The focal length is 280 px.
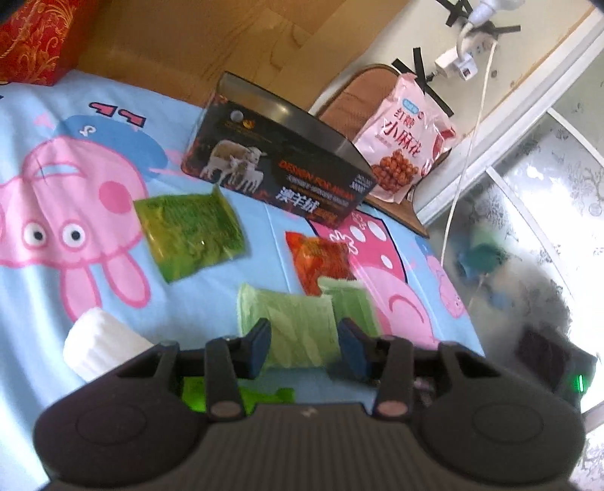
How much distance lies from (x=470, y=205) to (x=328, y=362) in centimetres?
65.1

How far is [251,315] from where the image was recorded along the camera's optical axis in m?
0.18

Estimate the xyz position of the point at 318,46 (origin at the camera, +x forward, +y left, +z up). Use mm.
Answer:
(349, -15, 335)

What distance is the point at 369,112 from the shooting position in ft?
1.54

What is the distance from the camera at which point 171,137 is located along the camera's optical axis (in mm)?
257

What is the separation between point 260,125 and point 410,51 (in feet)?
1.31

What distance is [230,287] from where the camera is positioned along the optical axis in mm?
193

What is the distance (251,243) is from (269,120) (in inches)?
4.25

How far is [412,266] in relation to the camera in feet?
1.42

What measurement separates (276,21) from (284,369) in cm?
44.0

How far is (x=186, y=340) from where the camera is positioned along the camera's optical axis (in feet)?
0.49

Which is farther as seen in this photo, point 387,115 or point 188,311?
point 387,115

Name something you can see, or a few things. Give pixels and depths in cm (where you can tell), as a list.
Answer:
- pale green packet (291, 321): 18.5 cm
- red-orange packet (317, 261): 26.3 cm
- Peppa Pig bedsheet (45, 272)
- large pink snack bag (404, 140): 44.1 cm
- dark green packet (189, 234): 18.8 cm
- open black box (279, 166): 25.7 cm

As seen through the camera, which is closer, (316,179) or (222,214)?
(222,214)

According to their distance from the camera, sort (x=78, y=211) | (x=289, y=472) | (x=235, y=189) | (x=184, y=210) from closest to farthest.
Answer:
(x=289, y=472) → (x=78, y=211) → (x=184, y=210) → (x=235, y=189)

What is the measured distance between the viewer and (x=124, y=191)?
0.582ft

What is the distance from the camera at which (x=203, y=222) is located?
200 mm

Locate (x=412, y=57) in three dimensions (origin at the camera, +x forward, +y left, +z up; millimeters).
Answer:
(404, -196, 382)
